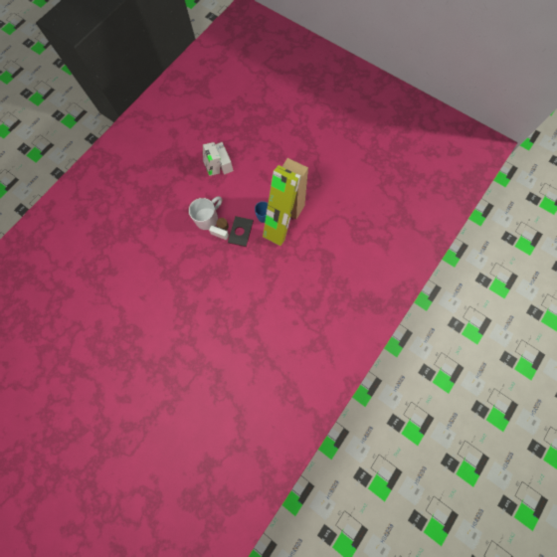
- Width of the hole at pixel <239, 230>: 0.028 meters
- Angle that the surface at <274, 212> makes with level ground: 70 degrees
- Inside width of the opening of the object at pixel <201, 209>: 0.069 meters
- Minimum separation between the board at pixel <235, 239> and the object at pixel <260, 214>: 0.013 meters
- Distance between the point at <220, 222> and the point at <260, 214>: 0.121 meters
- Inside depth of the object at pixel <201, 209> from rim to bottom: 0.058 meters
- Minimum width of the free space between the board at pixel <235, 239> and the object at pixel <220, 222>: 0.011 meters
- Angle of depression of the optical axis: 75 degrees
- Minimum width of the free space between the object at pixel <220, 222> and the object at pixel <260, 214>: 0.086 meters
